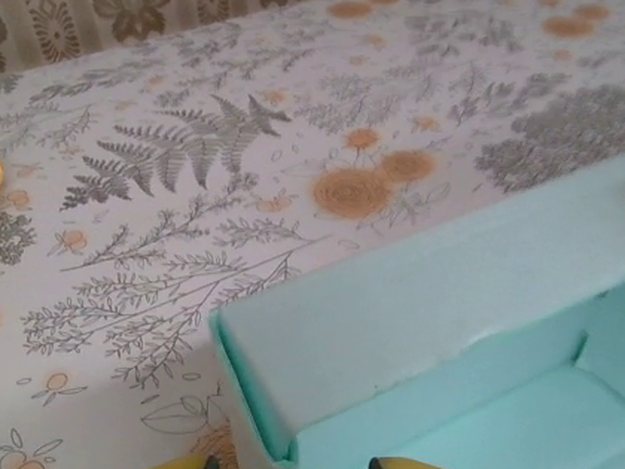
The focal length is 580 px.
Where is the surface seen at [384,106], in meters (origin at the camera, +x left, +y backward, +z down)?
(-0.048, -0.402, -0.086)

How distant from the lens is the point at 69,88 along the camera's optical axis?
437mm

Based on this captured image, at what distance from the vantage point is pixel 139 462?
0.685 feet

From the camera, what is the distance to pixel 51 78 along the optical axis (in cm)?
45.1

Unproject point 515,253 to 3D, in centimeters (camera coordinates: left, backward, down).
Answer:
(-4.9, -14.1, 0.5)

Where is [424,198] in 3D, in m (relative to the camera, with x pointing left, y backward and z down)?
(-0.062, -0.325, -0.019)

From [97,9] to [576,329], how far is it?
1.495ft

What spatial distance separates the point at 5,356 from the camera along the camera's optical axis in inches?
9.69

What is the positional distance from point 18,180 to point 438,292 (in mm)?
302

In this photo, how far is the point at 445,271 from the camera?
0.451 ft

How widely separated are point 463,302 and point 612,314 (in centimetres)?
11.3

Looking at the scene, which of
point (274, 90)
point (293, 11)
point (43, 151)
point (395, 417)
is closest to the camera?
point (395, 417)

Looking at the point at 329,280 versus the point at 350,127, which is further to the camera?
the point at 350,127

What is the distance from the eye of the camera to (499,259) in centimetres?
14.0

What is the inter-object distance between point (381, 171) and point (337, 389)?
0.243 metres

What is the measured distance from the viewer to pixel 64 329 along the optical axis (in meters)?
0.258

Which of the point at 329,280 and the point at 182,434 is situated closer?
the point at 329,280

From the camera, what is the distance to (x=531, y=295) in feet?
0.430

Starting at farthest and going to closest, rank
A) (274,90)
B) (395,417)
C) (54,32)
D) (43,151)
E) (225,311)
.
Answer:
(54,32) > (274,90) > (43,151) > (395,417) > (225,311)

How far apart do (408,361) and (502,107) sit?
1.037 feet

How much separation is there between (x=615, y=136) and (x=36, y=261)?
1.130 ft

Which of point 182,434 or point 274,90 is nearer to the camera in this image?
point 182,434

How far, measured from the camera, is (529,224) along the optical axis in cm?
14.9
